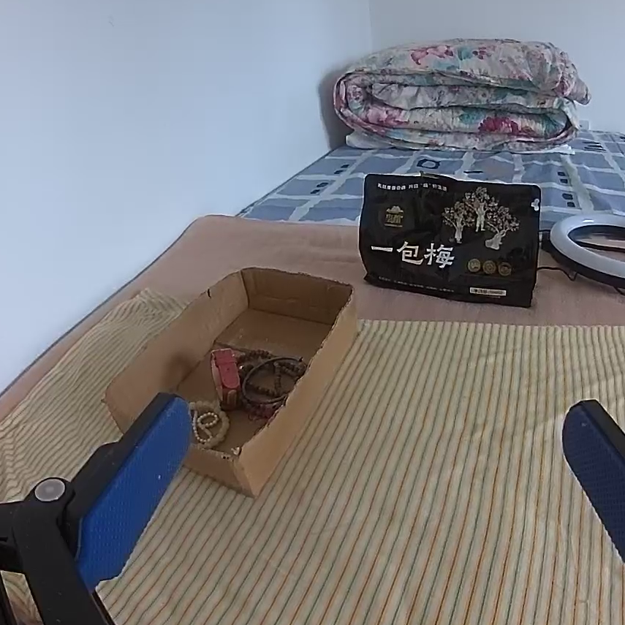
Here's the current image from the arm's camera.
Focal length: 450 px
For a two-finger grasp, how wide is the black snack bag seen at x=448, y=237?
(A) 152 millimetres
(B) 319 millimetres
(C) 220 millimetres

A

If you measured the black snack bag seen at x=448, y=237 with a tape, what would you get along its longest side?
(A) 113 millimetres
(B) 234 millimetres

B

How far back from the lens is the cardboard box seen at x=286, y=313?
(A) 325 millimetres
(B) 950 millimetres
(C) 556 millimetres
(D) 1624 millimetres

C

